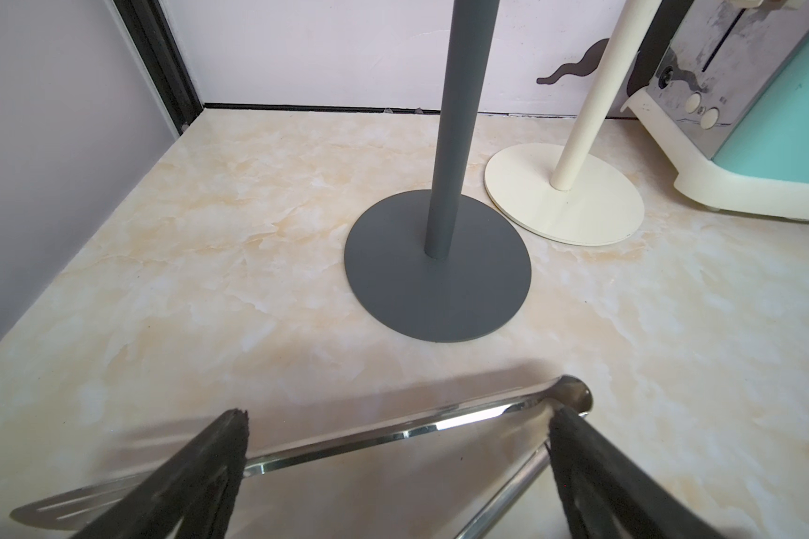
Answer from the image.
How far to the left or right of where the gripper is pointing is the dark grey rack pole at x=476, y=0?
1.3 inches to the right
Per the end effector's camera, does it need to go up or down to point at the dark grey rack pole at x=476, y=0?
up
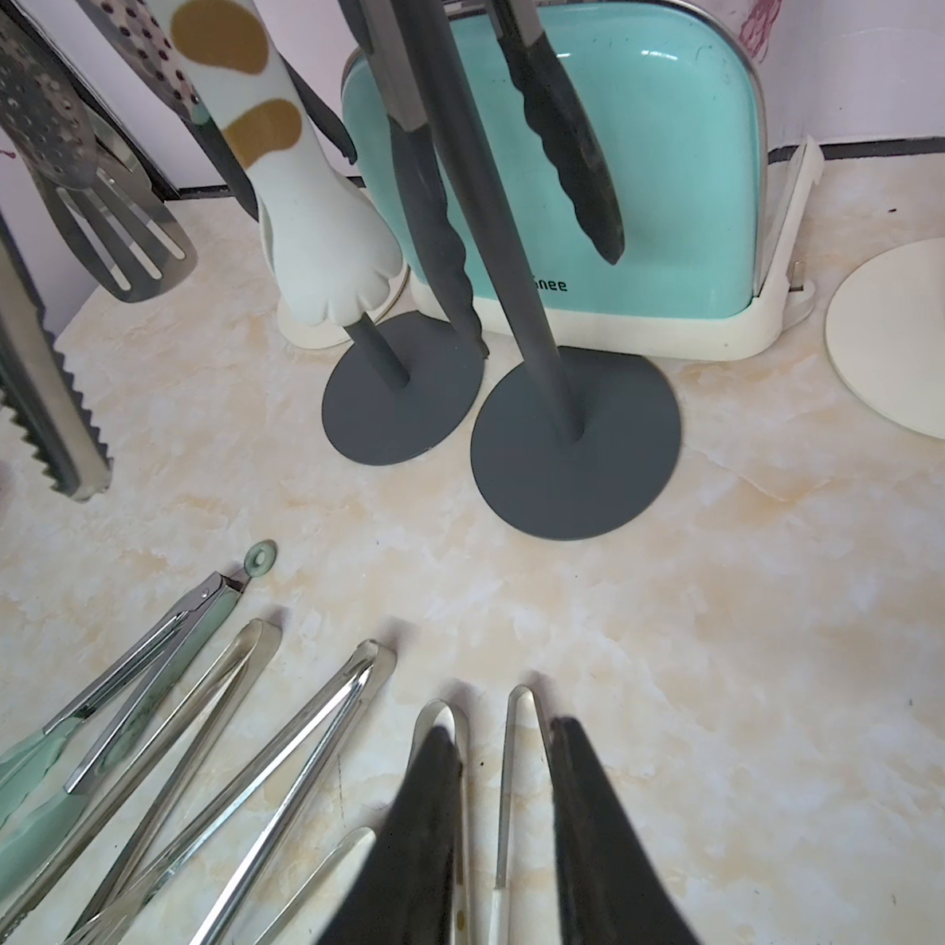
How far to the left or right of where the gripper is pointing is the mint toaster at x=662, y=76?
2.5 inches to the right
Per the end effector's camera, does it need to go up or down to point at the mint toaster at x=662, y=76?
up
